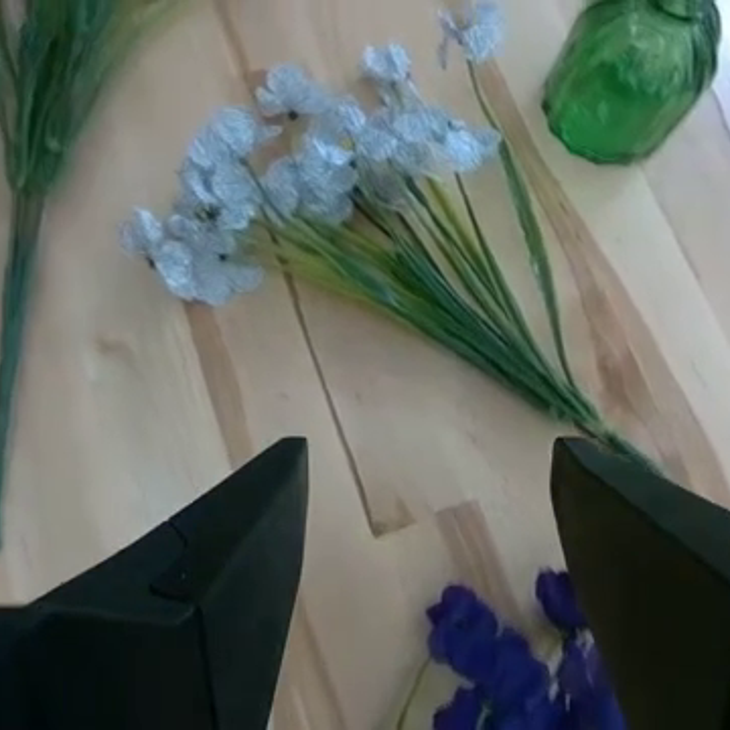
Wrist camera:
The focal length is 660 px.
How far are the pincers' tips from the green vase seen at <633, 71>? ~22.8 cm
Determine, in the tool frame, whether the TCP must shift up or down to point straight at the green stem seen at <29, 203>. up
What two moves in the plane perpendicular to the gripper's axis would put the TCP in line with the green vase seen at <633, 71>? 9.1 cm to the right, 7.2 cm up
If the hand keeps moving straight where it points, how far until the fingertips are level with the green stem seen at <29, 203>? ~18.4 cm
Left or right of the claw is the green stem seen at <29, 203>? left
